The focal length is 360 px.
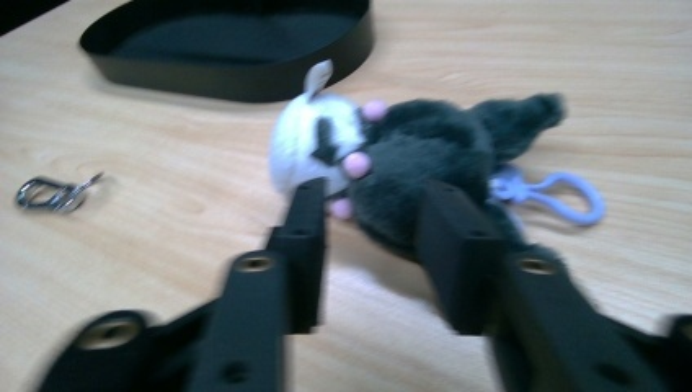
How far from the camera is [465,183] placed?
4.69 inches

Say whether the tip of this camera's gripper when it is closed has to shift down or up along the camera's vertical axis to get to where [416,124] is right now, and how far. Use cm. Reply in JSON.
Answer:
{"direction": "up", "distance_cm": 3.4}

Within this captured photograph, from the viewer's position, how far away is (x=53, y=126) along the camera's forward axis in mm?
300

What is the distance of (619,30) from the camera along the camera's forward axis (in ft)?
0.810

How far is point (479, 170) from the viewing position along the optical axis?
12.5 cm

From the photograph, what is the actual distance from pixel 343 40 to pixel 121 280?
0.202 m

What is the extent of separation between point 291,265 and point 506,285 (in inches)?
1.66

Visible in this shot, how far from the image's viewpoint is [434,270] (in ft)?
0.287

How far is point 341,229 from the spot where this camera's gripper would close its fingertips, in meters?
0.066

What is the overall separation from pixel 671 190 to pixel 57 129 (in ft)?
1.358

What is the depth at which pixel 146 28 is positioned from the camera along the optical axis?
1.301 feet

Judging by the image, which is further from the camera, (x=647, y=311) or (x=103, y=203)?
(x=103, y=203)

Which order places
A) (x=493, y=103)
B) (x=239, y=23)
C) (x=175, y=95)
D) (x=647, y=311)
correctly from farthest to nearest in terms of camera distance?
1. (x=239, y=23)
2. (x=175, y=95)
3. (x=493, y=103)
4. (x=647, y=311)

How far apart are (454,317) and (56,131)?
0.351 meters

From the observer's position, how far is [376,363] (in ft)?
0.437

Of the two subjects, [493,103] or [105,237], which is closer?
[493,103]

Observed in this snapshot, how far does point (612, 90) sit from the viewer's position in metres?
0.208

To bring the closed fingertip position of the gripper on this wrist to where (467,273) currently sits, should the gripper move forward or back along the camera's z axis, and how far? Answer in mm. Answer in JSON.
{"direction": "back", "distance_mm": 38}

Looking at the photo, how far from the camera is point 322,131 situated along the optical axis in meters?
0.152

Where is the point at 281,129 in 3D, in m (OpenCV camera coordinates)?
(-0.028, -0.029, 0.159)

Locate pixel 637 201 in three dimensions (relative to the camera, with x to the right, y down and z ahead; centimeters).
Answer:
(13.2, 0.3, 15.9)

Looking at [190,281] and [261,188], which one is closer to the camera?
[190,281]

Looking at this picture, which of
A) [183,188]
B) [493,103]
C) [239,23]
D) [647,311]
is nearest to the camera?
[647,311]

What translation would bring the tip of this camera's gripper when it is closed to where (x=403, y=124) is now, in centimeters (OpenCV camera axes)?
(1.4, -3.5, 2.8)

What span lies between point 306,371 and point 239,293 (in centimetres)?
9.0

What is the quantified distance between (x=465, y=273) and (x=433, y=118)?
0.258ft

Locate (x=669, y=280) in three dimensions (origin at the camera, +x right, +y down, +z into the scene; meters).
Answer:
(0.124, 0.032, 0.135)
